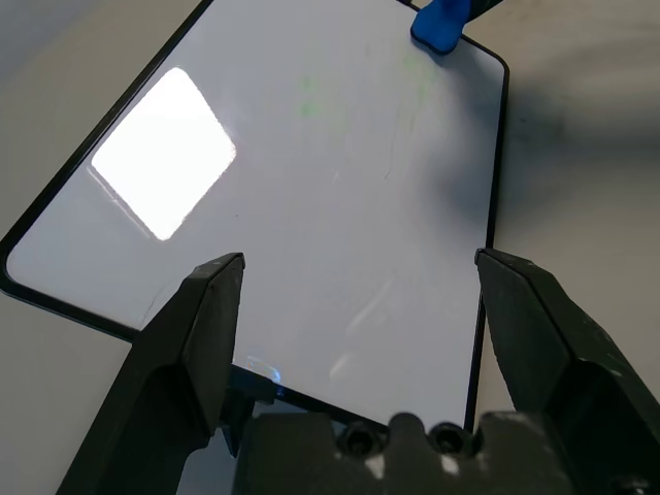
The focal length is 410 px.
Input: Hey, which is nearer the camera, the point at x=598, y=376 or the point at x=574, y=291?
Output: point at x=598, y=376
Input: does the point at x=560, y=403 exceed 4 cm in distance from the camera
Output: Yes.
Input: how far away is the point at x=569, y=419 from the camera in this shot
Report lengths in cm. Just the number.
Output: 7.7
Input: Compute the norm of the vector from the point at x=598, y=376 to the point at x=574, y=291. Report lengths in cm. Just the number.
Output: 15.5
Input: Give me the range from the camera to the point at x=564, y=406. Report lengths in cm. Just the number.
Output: 7.7
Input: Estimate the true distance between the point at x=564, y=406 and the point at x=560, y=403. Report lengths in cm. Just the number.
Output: 0.1
